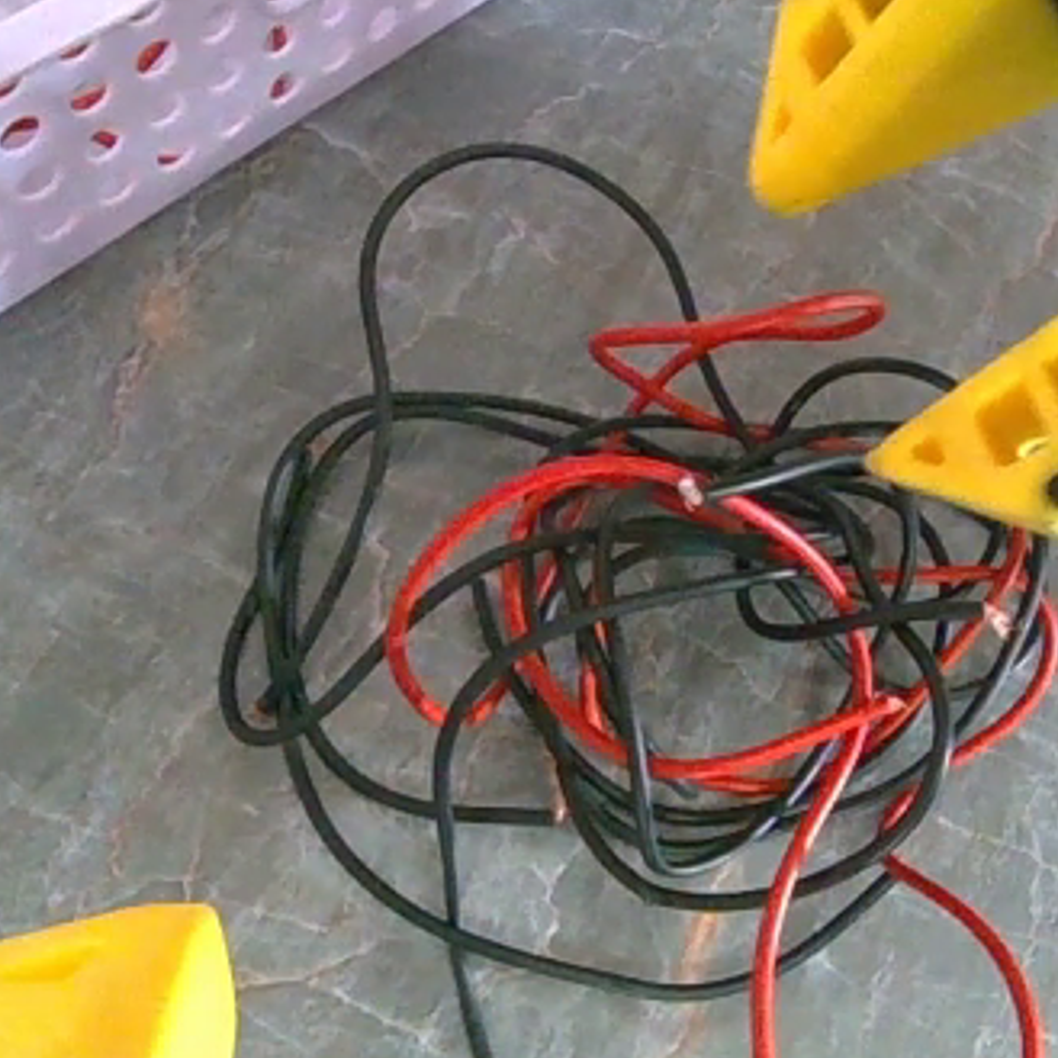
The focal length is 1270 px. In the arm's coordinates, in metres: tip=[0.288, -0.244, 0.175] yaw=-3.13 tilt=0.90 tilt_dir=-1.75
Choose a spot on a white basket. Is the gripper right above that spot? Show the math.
White basket: at (17, 149)
Going straight down, the gripper lands at: (477, 1034)
Gap right in the picture ≈ -0.098 m
Gap up in the picture ≈ 0.149 m
Picture right, in the arm's axes = (cos(yaw), sin(yaw)) = (cos(-3.13), sin(-3.13)) = (-1.000, -0.012)
Picture up, in the arm's axes = (-sin(yaw), cos(yaw)) = (0.012, -1.000)
Move = gap right * picture right + gap up * picture up = -0.098 * (-1.000, -0.012) + 0.149 * (0.012, -1.000) = (0.100, -0.148) m
Target = tip + move = (0.288, -0.244) + (0.100, -0.148) = (0.388, -0.392) m
Length of the move = sqrt(0.100^2 + (-0.148)^2) = 0.179 m
Lined up (within 0.02 m)? 0.179 >= 0.02, so no
